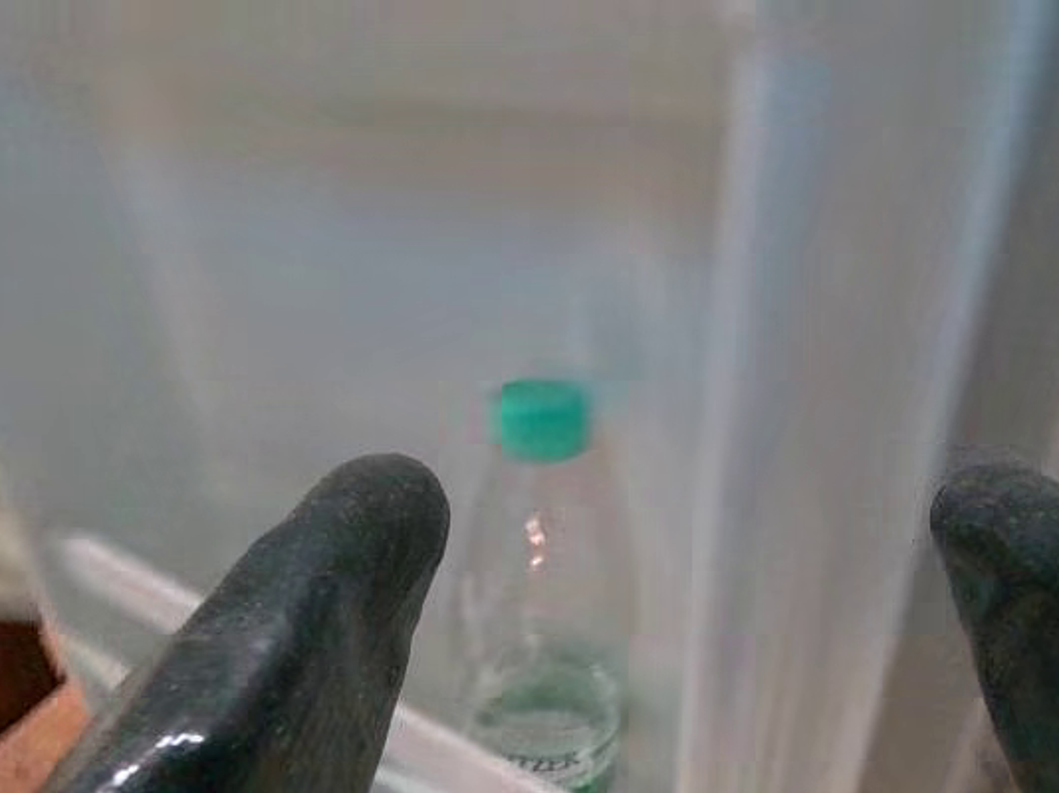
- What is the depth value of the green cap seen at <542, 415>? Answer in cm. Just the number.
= 23.2
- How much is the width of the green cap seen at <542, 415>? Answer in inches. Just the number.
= 1.1
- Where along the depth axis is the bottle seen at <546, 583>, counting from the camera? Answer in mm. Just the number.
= 264
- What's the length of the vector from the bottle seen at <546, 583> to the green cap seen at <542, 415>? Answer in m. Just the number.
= 0.062
